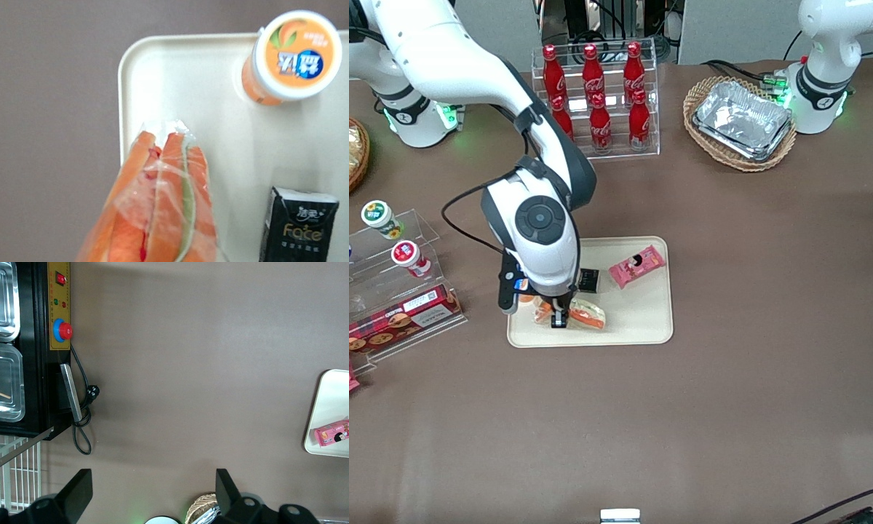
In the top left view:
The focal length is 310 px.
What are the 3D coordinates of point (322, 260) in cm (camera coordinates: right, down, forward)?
(12.3, 10.8, 24.5)

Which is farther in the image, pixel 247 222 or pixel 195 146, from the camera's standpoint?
pixel 247 222

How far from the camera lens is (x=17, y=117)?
0.30 metres

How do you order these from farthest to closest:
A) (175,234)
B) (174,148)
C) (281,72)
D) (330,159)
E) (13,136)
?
(13,136)
(330,159)
(281,72)
(174,148)
(175,234)

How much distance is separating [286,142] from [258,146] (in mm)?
25

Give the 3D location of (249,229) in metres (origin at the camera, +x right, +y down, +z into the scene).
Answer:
(0.070, 0.092, 0.279)

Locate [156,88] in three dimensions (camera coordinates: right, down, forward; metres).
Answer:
(-0.017, -0.038, 0.285)

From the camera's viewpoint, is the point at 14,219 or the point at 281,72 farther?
the point at 14,219

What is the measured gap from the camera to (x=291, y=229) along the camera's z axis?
248 mm

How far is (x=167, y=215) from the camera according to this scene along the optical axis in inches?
4.91

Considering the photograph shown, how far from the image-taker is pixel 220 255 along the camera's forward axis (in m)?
0.12

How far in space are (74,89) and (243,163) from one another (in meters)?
0.17

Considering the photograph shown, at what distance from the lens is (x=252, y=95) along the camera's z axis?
26.8 centimetres

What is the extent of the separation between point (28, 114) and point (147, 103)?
0.380ft

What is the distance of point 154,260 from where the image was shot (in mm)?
106

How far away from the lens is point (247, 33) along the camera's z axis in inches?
11.01

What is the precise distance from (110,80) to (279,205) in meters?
0.19

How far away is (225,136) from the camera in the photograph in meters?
0.28

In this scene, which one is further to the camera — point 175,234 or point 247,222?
point 247,222

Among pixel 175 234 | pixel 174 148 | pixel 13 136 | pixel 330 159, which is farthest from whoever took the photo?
pixel 13 136

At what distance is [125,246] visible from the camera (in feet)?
0.37

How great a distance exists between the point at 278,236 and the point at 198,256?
16.7 cm

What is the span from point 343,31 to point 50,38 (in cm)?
26.3
